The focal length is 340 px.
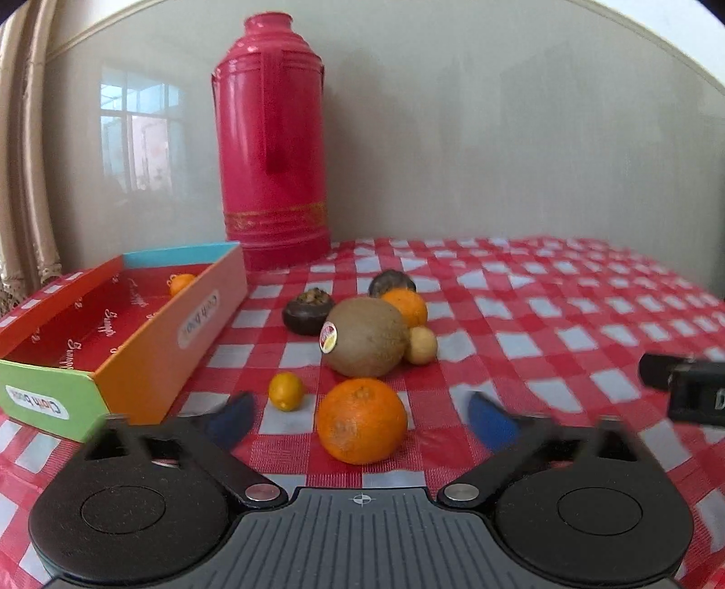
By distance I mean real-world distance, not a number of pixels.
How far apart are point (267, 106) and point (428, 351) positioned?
0.305 metres

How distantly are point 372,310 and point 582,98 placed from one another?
612mm

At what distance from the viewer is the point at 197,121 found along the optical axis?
0.452m

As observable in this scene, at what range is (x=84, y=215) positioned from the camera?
0.498 metres

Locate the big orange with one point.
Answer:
[360, 421]

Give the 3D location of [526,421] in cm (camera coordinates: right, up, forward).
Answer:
(5.2, -3.4, 9.4)

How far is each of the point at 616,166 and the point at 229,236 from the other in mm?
713

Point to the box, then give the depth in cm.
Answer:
(149, 353), 16.1 cm

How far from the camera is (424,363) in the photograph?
0.217 meters

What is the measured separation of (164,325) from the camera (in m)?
0.178

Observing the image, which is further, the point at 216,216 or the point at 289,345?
the point at 216,216

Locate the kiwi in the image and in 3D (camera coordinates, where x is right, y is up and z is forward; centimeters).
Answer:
[365, 336], at (0.2, -1.3, 19.4)

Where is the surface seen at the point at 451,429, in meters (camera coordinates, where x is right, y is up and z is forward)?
(0.047, -0.061, 0.166)

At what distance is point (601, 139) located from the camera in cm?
46.6

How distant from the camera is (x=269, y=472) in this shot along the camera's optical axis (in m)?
0.143

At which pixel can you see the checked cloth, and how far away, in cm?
(565, 312), 27.8 cm

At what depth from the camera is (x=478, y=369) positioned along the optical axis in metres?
0.211

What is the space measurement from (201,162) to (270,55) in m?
0.275

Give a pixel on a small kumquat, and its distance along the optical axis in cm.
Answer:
(285, 391), 17.8 cm

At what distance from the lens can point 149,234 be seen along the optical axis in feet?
1.729

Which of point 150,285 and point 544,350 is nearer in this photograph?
point 544,350

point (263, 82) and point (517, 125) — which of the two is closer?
point (263, 82)
